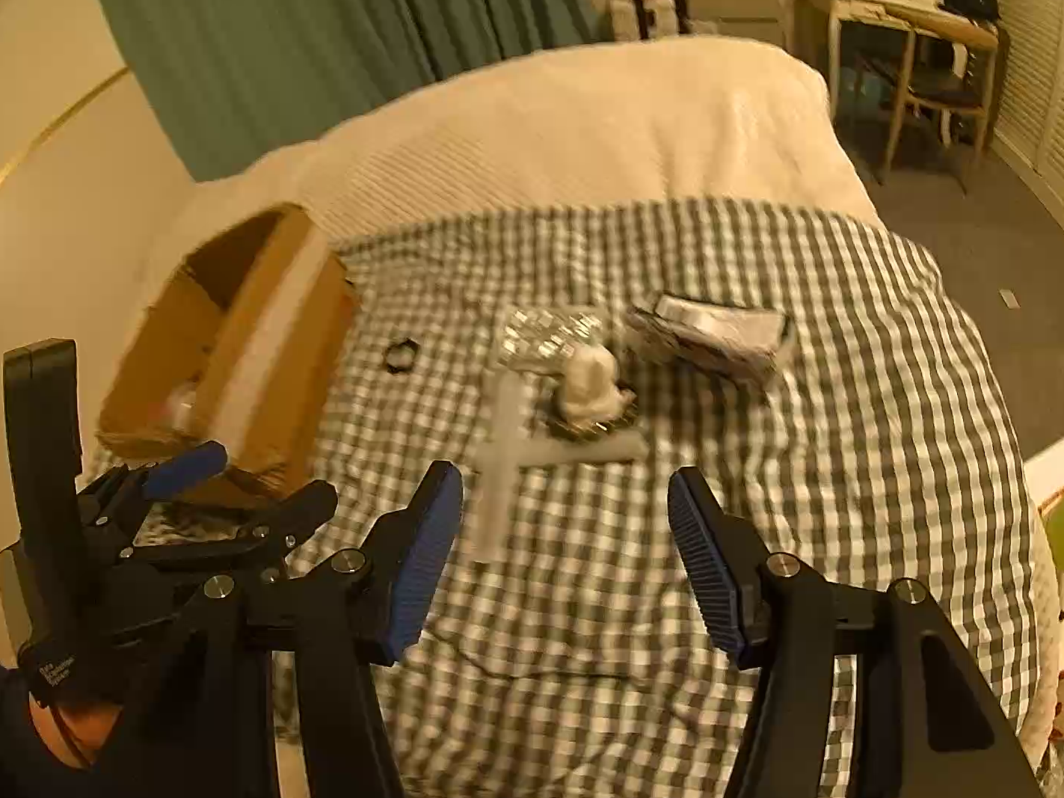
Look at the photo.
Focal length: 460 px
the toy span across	5 centimetres
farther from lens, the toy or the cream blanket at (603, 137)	The cream blanket
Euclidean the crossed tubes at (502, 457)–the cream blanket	39 centimetres
